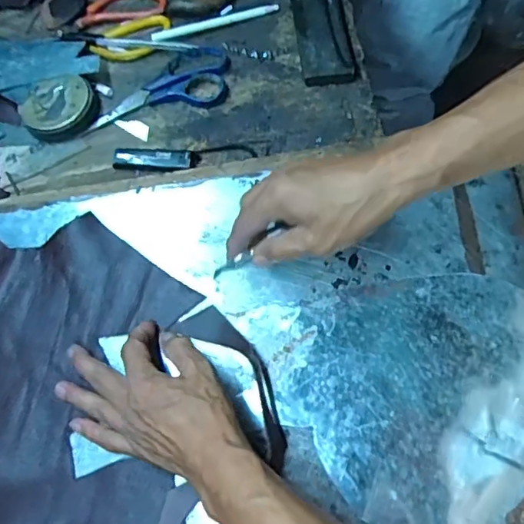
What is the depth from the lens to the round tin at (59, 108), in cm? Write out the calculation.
Edges: (18, 108), (99, 108)
True span parallel to the image plane ~ 8.4 cm
Span in the image = 99 - 18 = 81 px
Focal length ~ 560 px
Distance = focal length * true span / span in the image = 560 * 8.4 / 81 = 58.1 cm
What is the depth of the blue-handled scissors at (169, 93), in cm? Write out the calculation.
Edges: (95, 120), (227, 95)
True span parallel to the image plane ~ 14.1 cm
Span in the image = sqrt((227 - 95)**2 + (120 - 95)**2) = 134 px
Distance = focal length * true span / span in the image = 560 * 14.1 / 134 = 58.9 cm
